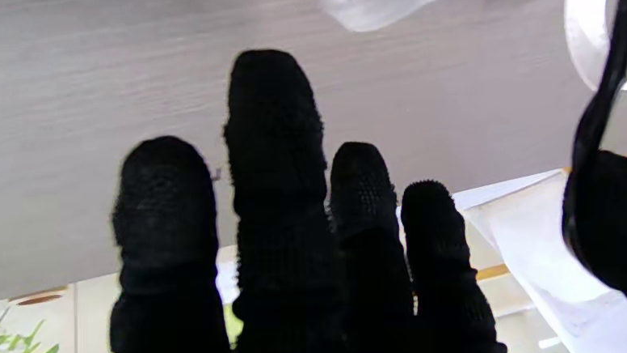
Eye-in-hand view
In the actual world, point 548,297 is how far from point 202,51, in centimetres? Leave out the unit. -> 41.9
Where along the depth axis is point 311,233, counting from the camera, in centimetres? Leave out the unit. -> 7.5
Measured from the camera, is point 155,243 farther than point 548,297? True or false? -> false
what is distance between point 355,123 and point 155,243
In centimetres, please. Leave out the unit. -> 18.8
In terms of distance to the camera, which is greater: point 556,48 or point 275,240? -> point 556,48
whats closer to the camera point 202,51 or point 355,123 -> point 202,51
